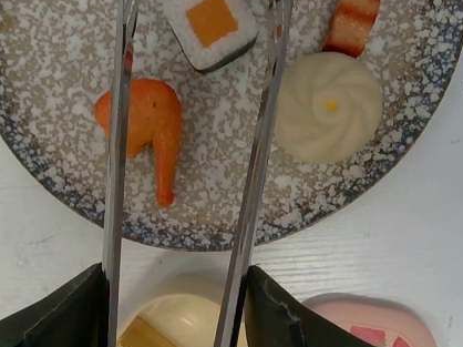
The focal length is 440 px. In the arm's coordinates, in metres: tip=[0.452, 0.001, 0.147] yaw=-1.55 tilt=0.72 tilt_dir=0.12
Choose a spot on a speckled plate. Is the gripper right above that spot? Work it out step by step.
Speckled plate: at (37, 11)
Spot straight below the gripper: (200, 222)
Error right in the picture ≈ -0.096 m
Error up in the picture ≈ 0.122 m
Picture right, in the arm's axes = (cos(yaw), sin(yaw)) = (cos(-1.55), sin(-1.55)) = (0.021, -1.000)
Picture up, in the arm's axes = (-sin(yaw), cos(yaw)) = (1.000, 0.021)
Move = error right · picture right + error up · picture up = -0.096 · (0.021, -1.000) + 0.122 · (1.000, 0.021) = (0.120, 0.099) m
Goal = tip + move = (0.452, 0.001) + (0.120, 0.099) = (0.572, 0.100) m
Length of the move = √(0.120² + 0.099²) = 0.156 m
Lined up (within 0.02 m)? 0.156 ≥ 0.02, so no
